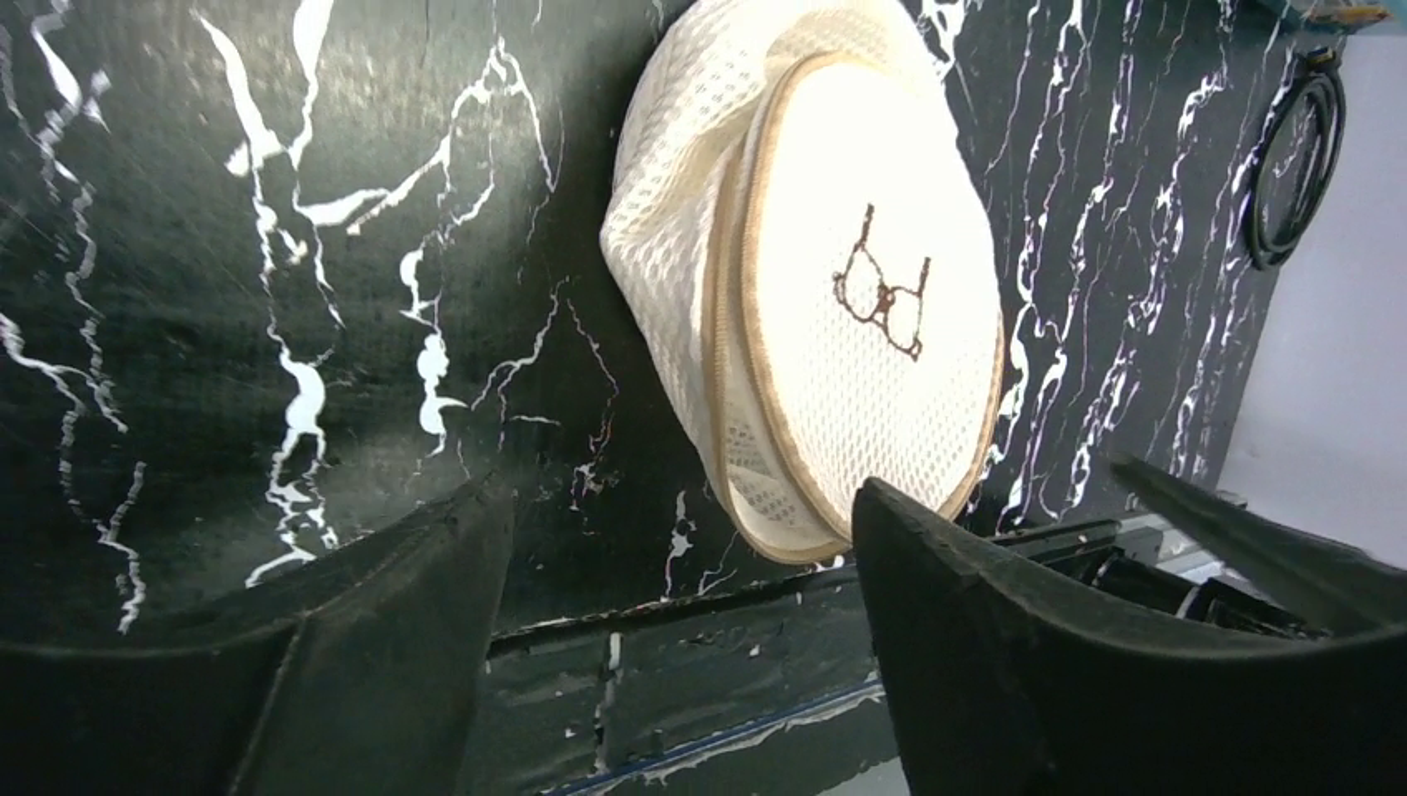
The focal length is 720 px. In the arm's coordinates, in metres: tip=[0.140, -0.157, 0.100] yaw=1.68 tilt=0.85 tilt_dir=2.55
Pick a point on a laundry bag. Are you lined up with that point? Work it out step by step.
Laundry bag: pixel (798, 232)
Spot straight below the gripper: (508, 400)
Offset right in the image ~ 0.071 m
Offset up in the image ~ 0.050 m
Image right, in the arm's axes = (cos(yaw), sin(yaw)) = (cos(1.68), sin(1.68)) = (-0.109, 0.994)
Image up, in the arm's axes = (-sin(yaw), cos(yaw)) = (-0.994, -0.109)
Move = offset right * image right + offset up * image up = 0.071 * (-0.109, 0.994) + 0.050 * (-0.994, -0.109) = (-0.057, 0.065) m
Goal = tip + move = (0.140, -0.157) + (-0.057, 0.065) = (0.083, -0.092) m
Length of the move = sqrt((-0.057)**2 + 0.065**2) = 0.086 m
Lined up (within 0.02 m)? 0.086 >= 0.02, so no
